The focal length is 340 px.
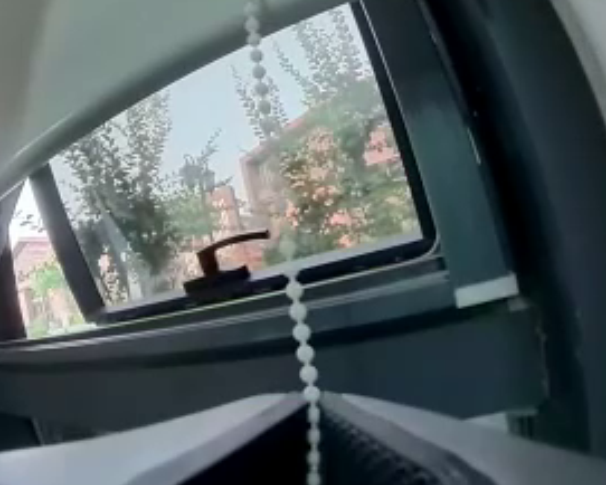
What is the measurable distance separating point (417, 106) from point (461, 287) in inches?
3.89

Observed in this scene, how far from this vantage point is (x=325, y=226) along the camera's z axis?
0.444 m

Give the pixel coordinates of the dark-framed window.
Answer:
[229, 179]

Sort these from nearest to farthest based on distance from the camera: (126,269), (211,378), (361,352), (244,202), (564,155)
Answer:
1. (564,155)
2. (361,352)
3. (211,378)
4. (244,202)
5. (126,269)

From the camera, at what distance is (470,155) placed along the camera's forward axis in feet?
0.522

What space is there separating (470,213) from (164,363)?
0.785ft

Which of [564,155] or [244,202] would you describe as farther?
[244,202]

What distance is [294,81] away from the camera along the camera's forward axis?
403mm

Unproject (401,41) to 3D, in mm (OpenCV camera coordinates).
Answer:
(55, -113, 167)

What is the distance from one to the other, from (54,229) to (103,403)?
45.8cm

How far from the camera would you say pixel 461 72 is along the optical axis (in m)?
0.162

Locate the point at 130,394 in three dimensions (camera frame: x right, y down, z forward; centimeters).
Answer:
(-15.1, 13.4, 26.7)

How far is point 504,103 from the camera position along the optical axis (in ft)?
0.445

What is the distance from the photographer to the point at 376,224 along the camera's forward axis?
16.57 inches

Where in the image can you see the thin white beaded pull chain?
[298, 336]

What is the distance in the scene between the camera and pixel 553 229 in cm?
12.2

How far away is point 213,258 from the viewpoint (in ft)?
1.656

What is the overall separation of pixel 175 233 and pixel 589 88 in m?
0.526

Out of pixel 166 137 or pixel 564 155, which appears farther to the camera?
pixel 166 137
